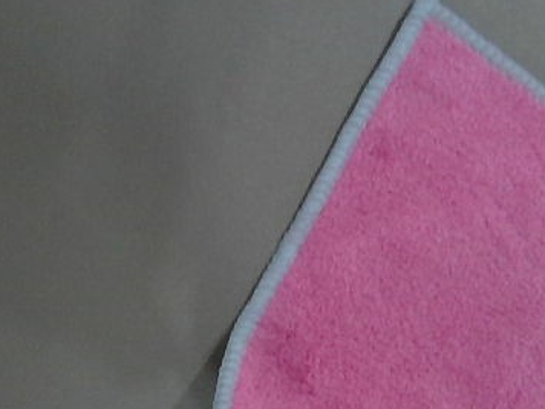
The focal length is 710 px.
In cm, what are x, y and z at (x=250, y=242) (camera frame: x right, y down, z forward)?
(-0.7, 1.3, 23.4)

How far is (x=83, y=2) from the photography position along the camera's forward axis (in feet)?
0.710

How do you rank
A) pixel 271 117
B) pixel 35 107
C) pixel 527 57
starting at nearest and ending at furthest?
1. pixel 35 107
2. pixel 271 117
3. pixel 527 57

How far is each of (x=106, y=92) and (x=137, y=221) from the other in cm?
4.0

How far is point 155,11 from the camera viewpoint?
0.223 meters

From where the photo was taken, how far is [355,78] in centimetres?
24.3

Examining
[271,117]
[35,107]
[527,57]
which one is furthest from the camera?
[527,57]

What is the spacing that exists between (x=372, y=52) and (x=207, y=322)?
0.106 m

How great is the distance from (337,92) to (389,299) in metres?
0.073

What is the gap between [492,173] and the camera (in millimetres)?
257

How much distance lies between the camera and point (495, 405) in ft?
0.842

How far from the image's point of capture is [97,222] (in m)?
0.220

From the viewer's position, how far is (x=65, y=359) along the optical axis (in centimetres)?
21.9

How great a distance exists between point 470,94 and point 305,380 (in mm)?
115

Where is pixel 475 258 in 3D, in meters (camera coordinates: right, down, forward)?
(0.073, 0.019, 0.255)

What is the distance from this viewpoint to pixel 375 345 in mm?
244

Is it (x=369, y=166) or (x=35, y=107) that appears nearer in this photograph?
(x=35, y=107)

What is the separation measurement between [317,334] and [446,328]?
0.048m

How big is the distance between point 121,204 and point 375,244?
3.40 inches

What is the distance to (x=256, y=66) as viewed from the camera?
23.2 cm

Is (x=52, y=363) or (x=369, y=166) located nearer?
(x=52, y=363)

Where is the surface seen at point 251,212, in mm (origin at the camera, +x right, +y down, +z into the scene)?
(-7, 3, 234)
